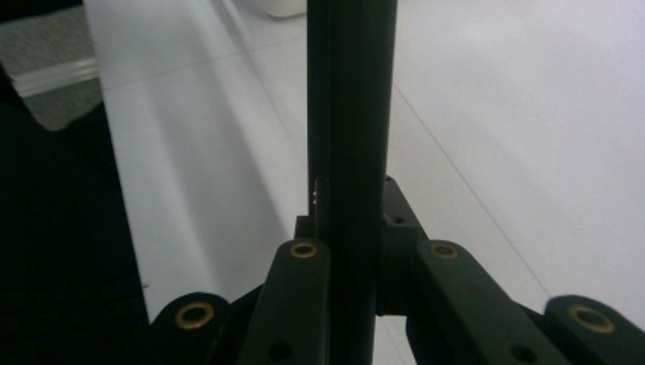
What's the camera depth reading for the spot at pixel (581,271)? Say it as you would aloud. Nineteen centimetres
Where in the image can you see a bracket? (349,107)
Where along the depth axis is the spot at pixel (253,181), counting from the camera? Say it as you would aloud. Twenty-one centimetres
